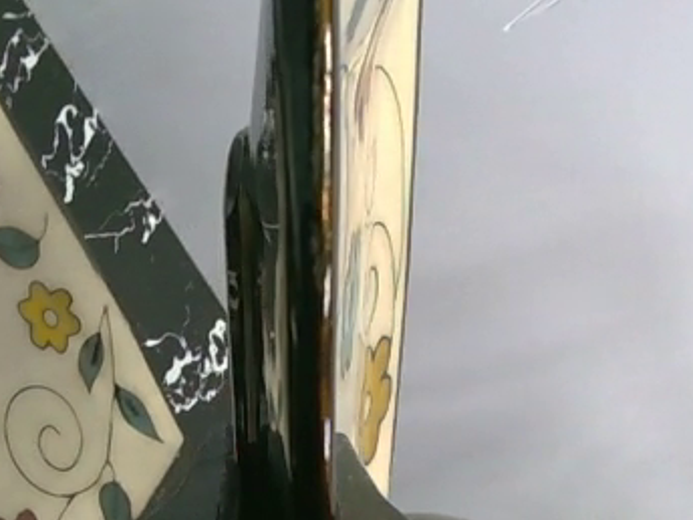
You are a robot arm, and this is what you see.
The distance between the lens and the spot at pixel (520, 337) is 52.0 centimeters.
The depth offset of the spot at pixel (200, 99) relative to the spot at pixel (99, 390) is 9.5 centimeters.
The vector from the spot at pixel (661, 492) to the spot at pixel (200, 99) has a length of 43.0 centimeters.
From the viewpoint of this photo, the spot at pixel (631, 408) is 54.0 centimeters away.
The estimated distance from the spot at pixel (19, 271) to the spot at pixel (631, 408) is 40.5 centimeters.
The depth of the spot at pixel (19, 271) is 35.0 centimeters.
